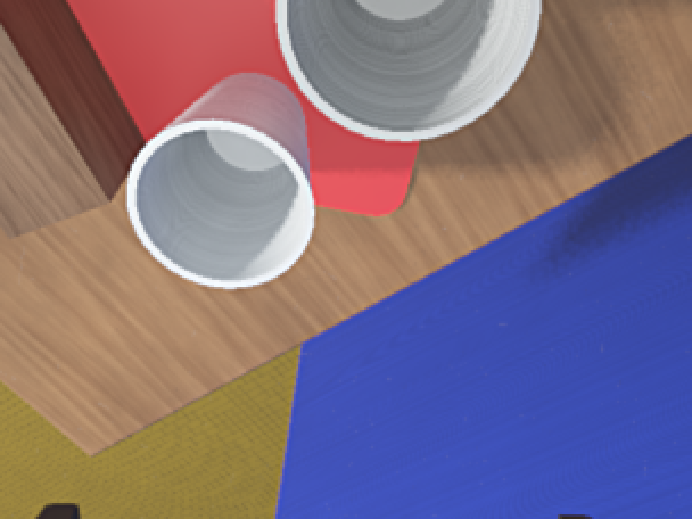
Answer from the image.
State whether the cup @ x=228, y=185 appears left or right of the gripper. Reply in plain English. With respect to the fingers, the cup @ x=228, y=185 is located on the left.
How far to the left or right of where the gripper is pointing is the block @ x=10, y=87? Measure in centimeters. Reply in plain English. The lateral offset of the block @ x=10, y=87 from the gripper fingertips is 11.8 cm left.
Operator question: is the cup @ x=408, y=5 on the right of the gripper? yes
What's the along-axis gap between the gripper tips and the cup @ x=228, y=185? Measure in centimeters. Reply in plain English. Measured along the approach axis, the fingertips are short of the cup @ x=228, y=185 by 22.8 cm.
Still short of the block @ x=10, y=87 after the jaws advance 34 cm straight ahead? no
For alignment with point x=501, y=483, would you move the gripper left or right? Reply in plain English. Aligning the TCP with point x=501, y=483 requires a shift to the right.
